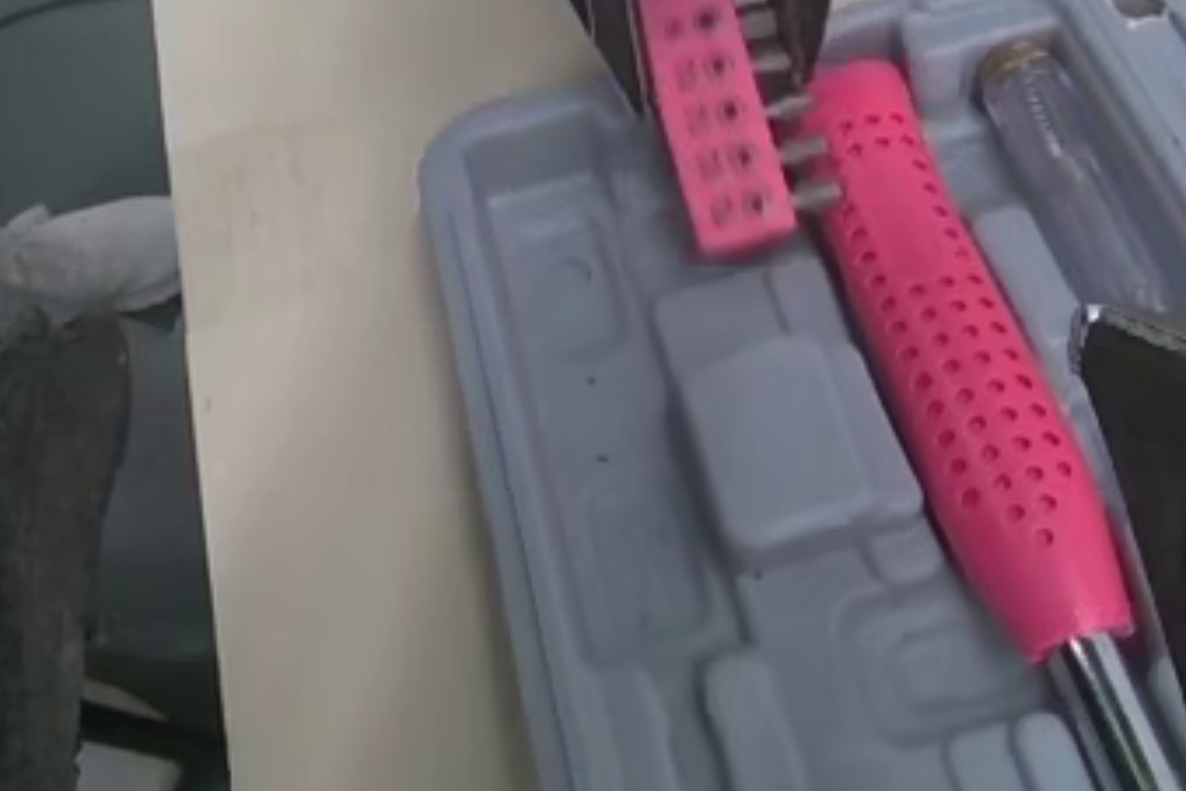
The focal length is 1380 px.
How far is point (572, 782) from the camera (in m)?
0.185
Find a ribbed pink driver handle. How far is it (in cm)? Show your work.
Location: (1005, 474)
Opposite edges: (885, 393), (1019, 332)
Apparent size = sqrt((1019 - 885)^2 + (393 - 332)^2) = 147 px
Actual size: about 2.1 cm
Distance = focal length * actual size / apparent size = 1380 * 2.1 / 147 = 19.7 cm
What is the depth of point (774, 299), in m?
0.223
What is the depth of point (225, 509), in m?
0.228
